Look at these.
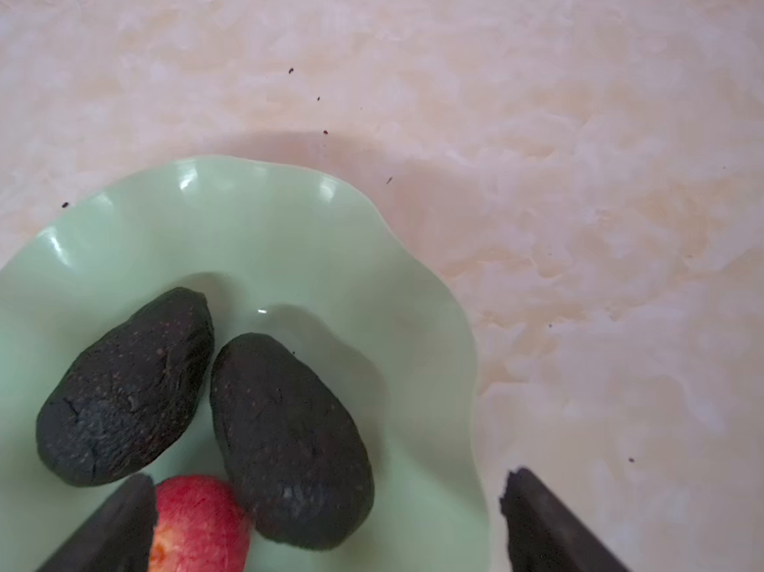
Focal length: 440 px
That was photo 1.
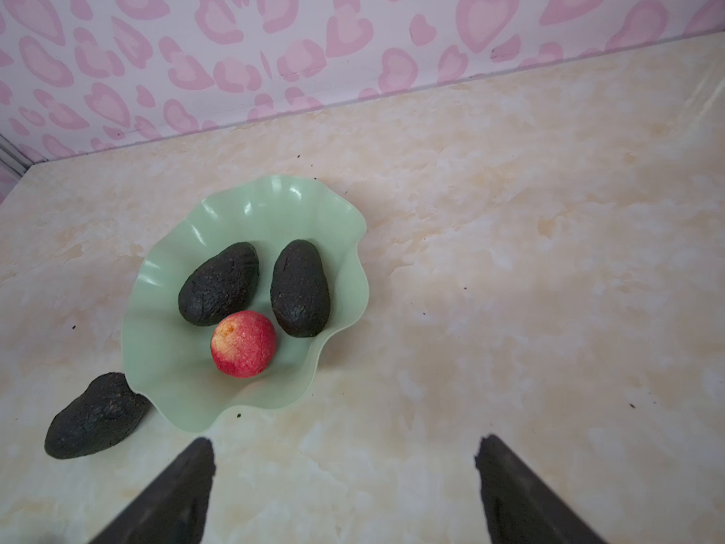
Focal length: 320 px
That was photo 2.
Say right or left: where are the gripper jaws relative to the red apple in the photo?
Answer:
Right.
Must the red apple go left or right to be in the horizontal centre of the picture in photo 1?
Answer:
Right.
